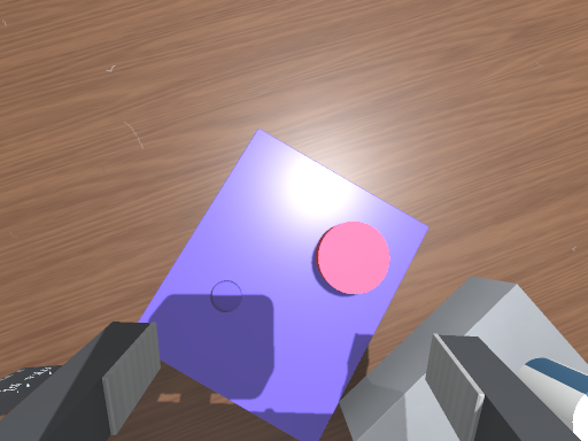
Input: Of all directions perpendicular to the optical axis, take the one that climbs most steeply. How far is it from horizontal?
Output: about 6°
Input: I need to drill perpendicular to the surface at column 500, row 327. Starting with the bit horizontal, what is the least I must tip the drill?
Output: about 90°
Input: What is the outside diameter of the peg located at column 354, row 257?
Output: about 1.5 in
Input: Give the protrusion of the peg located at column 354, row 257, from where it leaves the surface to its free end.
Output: about 0.5 in
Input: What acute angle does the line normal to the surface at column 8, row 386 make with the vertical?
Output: about 90°
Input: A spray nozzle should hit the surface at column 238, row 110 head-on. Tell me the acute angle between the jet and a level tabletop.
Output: about 90°
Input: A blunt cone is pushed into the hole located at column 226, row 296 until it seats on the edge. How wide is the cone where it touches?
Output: about 0.7 in
